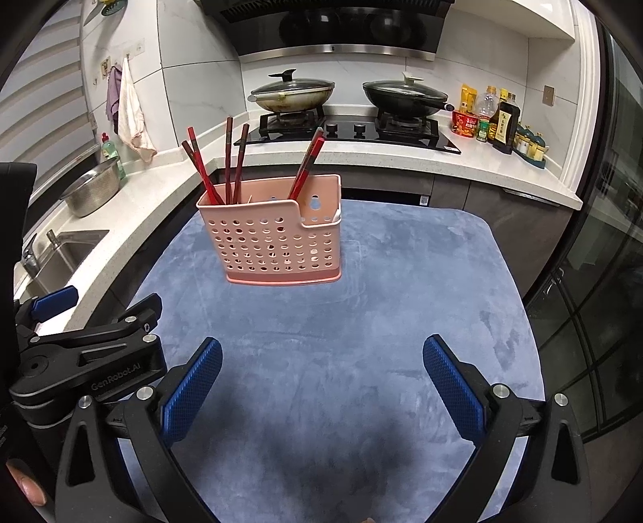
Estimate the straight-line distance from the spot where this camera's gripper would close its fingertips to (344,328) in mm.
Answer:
203

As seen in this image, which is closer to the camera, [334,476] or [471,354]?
[334,476]

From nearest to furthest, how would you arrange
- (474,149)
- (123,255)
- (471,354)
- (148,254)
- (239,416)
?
(239,416), (471,354), (123,255), (148,254), (474,149)

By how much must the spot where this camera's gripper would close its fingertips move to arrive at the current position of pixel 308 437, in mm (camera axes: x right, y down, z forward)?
(-17, 147, 102)

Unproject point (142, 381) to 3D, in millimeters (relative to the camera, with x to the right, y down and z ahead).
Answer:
(-87, 54, 88)

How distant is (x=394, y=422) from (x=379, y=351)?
0.311 feet

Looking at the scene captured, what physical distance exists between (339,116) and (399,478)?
1.225m

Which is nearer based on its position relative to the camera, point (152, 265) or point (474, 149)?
point (152, 265)

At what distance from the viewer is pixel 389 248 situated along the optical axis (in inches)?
16.86

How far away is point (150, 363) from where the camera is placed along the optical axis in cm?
9.2

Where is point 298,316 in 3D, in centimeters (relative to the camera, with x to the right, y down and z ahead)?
(-3.4, 6.4, 34.2)

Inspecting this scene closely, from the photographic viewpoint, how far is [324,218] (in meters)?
0.364

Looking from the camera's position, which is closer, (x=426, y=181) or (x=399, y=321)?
(x=399, y=321)

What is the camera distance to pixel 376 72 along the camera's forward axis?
85.9cm

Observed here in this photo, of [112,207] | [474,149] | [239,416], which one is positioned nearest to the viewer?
[239,416]

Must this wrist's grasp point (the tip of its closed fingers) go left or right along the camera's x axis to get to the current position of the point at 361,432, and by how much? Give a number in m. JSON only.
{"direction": "right", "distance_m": 0.041}

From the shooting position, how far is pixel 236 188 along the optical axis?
32.5 centimetres

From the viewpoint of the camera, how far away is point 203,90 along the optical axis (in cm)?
70.0

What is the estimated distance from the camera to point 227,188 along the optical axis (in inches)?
12.73

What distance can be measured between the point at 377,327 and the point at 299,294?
0.124 metres

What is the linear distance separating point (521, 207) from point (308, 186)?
2.512 ft

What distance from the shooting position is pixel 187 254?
1.462 ft

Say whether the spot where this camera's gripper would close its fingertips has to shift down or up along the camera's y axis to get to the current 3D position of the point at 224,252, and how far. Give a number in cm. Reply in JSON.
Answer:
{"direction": "up", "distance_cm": 6.3}

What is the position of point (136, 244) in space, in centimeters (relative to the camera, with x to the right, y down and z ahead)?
(-41.0, -5.7, 43.3)

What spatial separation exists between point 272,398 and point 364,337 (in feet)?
0.460

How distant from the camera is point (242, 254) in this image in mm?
344

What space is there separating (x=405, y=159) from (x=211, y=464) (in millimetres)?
762
